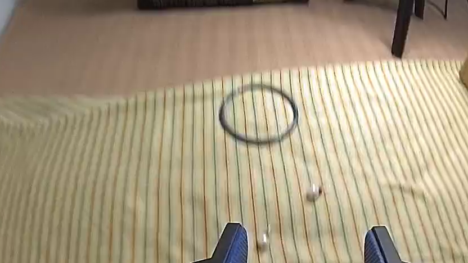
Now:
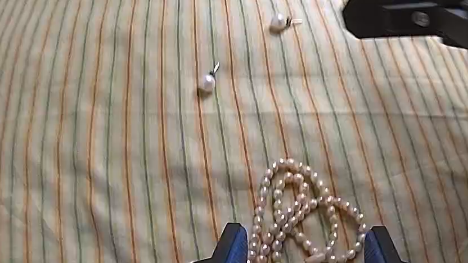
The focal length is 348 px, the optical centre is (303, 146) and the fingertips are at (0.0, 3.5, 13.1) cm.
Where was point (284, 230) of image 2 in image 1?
out of view
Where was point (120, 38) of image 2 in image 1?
[197, 199]
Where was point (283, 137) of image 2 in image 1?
out of view
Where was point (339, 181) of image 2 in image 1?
out of view
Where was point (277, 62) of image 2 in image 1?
[312, 224]
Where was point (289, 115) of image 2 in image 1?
out of view
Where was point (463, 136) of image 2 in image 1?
out of view
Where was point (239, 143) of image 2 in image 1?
out of view
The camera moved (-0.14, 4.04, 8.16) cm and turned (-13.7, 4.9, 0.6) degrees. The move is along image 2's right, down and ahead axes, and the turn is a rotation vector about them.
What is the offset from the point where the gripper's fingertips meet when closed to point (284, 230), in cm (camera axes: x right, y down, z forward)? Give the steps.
Same point in image 1: out of view, so can't triangulate
Depth ≈ 14.5 cm
Right of the camera = (x - centre x) * depth / focal length = (284 - 303) * 14.5 / 348 = -0.8 cm
Down from the camera = (y - centre y) * depth / focal length = (230 - 146) * 14.5 / 348 = 3.5 cm
Offset = (right, down, depth) - fingertips = (-0.8, 3.5, 14.5) - (0.0, 3.5, 13.1) = (-0.8, 0.0, 1.4) cm
Between the fingers? maybe
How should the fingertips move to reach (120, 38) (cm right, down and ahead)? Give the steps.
Same point in image 1: (197, 199)
Lens distortion: too large to triangulate
Depth ≈ 16.3 cm
Right of the camera ≈ -9.9 cm
Down from the camera ≈ -5.8 cm
Offset = (right, down, depth) - fingertips = (-9.9, -5.8, 16.3) - (0.0, 3.5, 13.1) = (-9.9, -9.3, 3.2) cm
Between the fingers? no
